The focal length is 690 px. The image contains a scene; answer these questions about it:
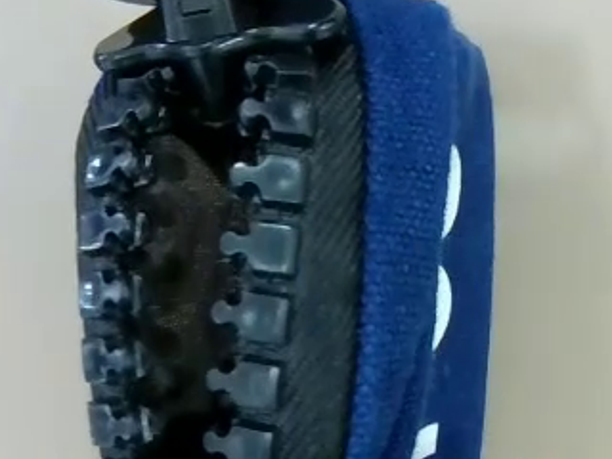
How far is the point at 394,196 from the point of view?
9.0cm

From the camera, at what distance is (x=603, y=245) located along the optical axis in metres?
0.169

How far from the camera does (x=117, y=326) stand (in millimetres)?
90

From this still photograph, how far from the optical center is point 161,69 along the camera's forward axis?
0.310ft

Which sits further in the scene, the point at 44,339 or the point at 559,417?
the point at 44,339

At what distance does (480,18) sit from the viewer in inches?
6.65

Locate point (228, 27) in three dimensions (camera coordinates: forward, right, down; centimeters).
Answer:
(9.3, -1.1, -2.8)

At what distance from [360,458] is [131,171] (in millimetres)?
49

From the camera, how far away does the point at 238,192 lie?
9.0 cm

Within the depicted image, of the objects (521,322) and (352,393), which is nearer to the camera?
(352,393)

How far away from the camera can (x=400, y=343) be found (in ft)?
0.298

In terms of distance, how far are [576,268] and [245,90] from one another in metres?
0.114

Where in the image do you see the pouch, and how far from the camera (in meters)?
(398, 217), 0.090 meters

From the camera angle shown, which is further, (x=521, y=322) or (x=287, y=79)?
(x=521, y=322)

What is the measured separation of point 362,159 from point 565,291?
0.343 ft

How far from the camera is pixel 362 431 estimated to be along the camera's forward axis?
0.290ft

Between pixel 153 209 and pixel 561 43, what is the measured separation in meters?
0.122

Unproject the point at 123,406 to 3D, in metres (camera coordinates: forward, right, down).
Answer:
(0.089, -0.025, 0.023)
